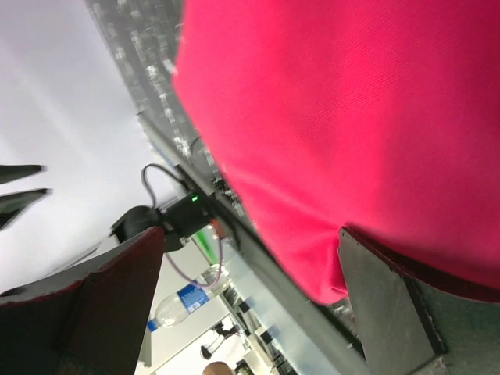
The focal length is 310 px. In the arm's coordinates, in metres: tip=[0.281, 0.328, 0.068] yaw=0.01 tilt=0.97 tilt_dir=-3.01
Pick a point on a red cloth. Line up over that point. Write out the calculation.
Red cloth: at (341, 112)
Spot straight below the gripper: (294, 202)
Offset right in the image ≈ 0.008 m
Offset up in the image ≈ 0.063 m
Image right, in the arm's axes = (cos(yaw), sin(yaw)) = (cos(0.01), sin(0.01)) = (1.000, 0.010)
Image up, in the arm's axes = (-sin(yaw), cos(yaw)) = (-0.010, 1.000)
Move = offset right × image right + offset up × image up = 0.008 × (1.000, 0.010) + 0.063 × (-0.010, 1.000) = (0.007, 0.063) m
Goal = tip + move = (0.281, 0.328) + (0.007, 0.063) = (0.288, 0.391) m
Distance to move = √(0.007² + 0.063²) = 0.063 m
Lined up before moving (within 0.02 m)? 0.063 ≥ 0.02, so no
